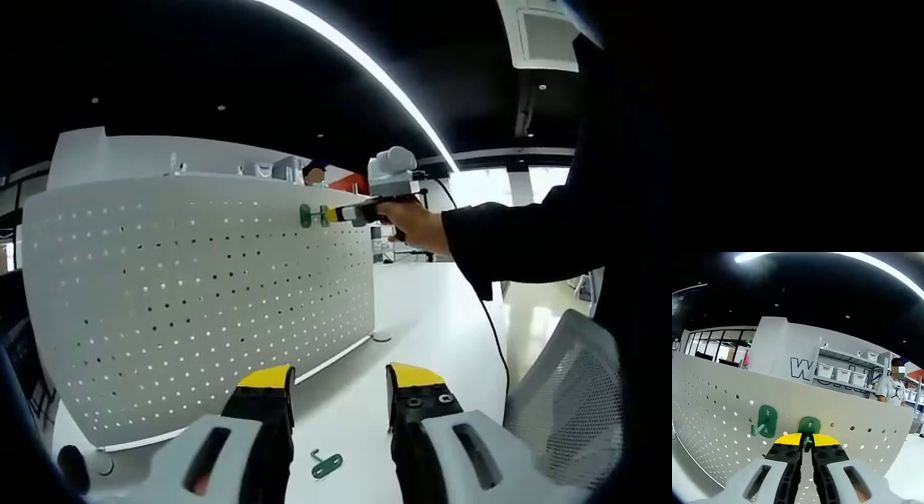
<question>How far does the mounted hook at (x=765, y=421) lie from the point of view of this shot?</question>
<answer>around 12.4 cm</answer>
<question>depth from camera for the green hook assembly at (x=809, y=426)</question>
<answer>around 11.5 cm</answer>
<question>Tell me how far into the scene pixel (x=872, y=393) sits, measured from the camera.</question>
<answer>around 204.9 cm</answer>
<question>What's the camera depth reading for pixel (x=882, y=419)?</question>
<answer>around 10.4 cm</answer>
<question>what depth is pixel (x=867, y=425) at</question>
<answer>around 10.7 cm</answer>
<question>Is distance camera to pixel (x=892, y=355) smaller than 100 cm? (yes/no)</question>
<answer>no</answer>
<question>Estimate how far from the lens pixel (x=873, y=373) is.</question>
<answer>around 225.2 cm</answer>
